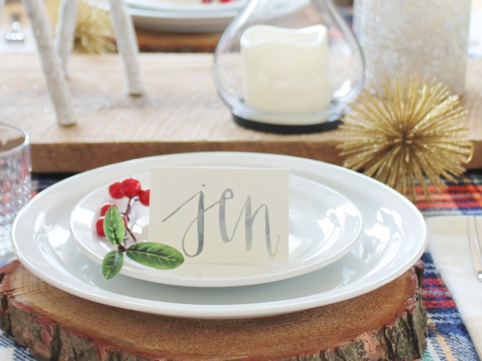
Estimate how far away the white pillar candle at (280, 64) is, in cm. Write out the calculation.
Edges: (241, 69), (329, 69)
Real size ≈ 9.1 cm
Size in the image = 329 - 241 = 88 px
Focal length ≈ 870 px
Distance = focal length · real size / size in the image = 870 · 9.1 / 88 = 90.0 cm
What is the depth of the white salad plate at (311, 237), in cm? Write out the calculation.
Edges: (76, 241), (363, 221)
Real size ≈ 19.8 cm
Size in the image = √((363 - 76)² + (241 - 221)²) = 288 px
Distance = focal length · real size / size in the image = 870 · 19.8 / 288 = 59.8 cm
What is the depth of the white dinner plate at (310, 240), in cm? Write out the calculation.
Edges: (11, 235), (425, 235)
Real size ≈ 27.9 cm
Size in the image = 425 - 11 = 414 px
Distance = focal length · real size / size in the image = 870 · 27.9 / 414 = 58.6 cm
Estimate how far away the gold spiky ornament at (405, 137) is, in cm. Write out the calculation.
Edges: (337, 145), (473, 145)
Real size ≈ 12.3 cm
Size in the image = 473 - 337 = 136 px
Distance = focal length · real size / size in the image = 870 · 12.3 / 136 = 78.7 cm
